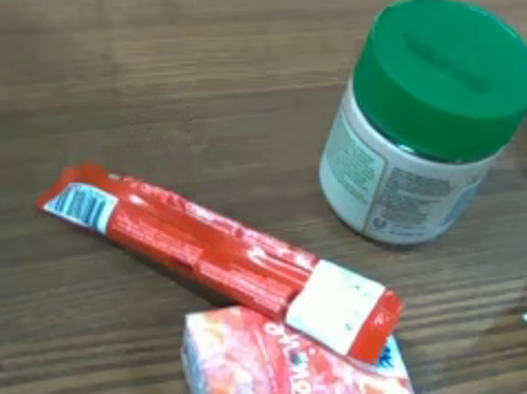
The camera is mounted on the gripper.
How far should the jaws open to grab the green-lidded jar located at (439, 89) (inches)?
2.4

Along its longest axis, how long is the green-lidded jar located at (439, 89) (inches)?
4.0

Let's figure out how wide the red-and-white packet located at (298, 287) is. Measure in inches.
1.0

